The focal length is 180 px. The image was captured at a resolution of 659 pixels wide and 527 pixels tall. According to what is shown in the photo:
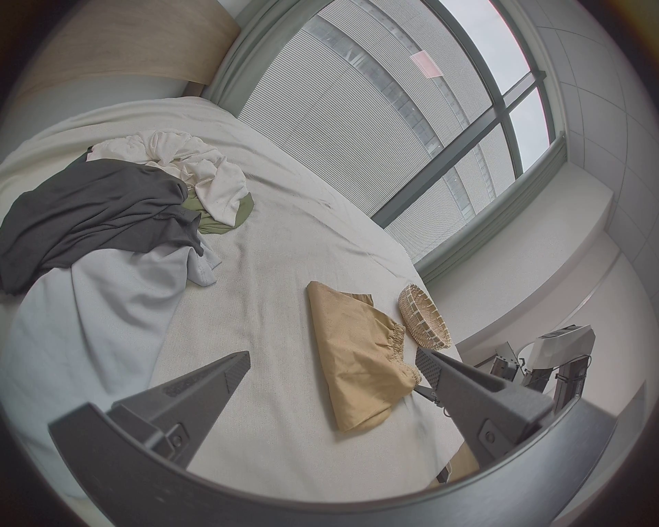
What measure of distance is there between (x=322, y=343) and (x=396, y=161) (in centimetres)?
141.7

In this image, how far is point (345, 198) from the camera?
1.221 metres

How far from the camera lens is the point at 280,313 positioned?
0.907 feet

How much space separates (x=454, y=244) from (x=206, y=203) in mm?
1950

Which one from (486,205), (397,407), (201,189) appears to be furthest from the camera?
(486,205)

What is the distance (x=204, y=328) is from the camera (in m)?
0.180

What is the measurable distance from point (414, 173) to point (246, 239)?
1472mm

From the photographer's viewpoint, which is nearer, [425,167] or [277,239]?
[277,239]

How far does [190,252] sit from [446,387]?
0.856ft

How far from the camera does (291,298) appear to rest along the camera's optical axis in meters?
0.311

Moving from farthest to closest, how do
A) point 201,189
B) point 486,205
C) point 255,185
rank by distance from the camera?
point 486,205, point 255,185, point 201,189

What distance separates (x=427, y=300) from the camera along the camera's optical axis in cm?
68.9

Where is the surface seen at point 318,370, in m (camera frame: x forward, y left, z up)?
(0.252, 0.016, -0.166)

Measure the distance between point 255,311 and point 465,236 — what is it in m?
1.950

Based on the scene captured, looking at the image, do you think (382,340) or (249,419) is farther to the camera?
(382,340)

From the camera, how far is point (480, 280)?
1527 millimetres

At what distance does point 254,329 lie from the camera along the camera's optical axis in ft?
0.746

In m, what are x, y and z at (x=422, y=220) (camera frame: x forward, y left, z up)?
(1.483, -0.856, 0.395)

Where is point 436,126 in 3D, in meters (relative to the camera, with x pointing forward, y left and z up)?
(1.022, -0.834, 1.064)

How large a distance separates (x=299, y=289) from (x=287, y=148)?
3.539 ft

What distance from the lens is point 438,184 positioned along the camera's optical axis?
49.42 inches

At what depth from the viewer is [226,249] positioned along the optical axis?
274mm

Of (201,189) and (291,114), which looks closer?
(201,189)
